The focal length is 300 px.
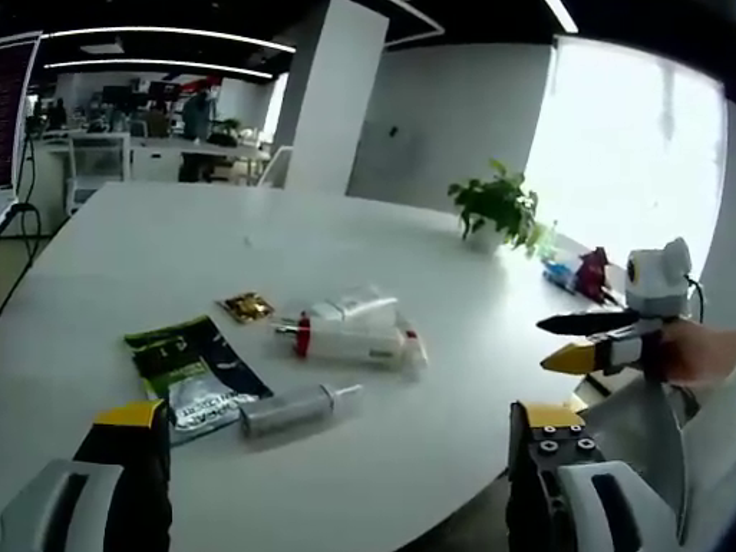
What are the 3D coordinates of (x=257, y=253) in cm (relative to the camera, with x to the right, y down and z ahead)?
(-22.0, -4.6, 57.9)

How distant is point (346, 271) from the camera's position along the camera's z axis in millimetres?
611

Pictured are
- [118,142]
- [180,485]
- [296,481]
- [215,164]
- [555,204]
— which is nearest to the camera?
[180,485]

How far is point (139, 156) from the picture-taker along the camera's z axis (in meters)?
1.66

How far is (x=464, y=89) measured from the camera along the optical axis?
2.65 metres

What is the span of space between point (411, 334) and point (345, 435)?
177mm

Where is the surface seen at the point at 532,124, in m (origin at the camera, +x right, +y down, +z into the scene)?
(1.517, -1.337, 2.194)

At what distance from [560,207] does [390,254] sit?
7.112 feet

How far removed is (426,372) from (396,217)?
3.128 ft

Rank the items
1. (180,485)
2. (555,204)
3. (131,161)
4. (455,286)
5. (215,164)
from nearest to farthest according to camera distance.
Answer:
1. (180,485)
2. (455,286)
3. (131,161)
4. (555,204)
5. (215,164)

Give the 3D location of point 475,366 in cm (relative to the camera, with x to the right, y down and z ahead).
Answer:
(16.3, 13.5, 42.4)

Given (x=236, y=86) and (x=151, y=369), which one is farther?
(x=236, y=86)

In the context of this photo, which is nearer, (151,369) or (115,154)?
(151,369)

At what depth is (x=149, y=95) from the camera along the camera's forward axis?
128.71 inches

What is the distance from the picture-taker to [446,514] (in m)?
0.20

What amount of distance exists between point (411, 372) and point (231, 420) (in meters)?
0.23

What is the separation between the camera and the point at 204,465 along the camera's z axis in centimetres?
18.5

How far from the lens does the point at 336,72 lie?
2.51 metres

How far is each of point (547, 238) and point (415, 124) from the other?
90.32 inches

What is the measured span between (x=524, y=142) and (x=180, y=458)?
2.96 m

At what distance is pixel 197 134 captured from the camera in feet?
9.45

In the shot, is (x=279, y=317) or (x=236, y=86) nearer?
(x=279, y=317)

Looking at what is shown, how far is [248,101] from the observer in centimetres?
509.8
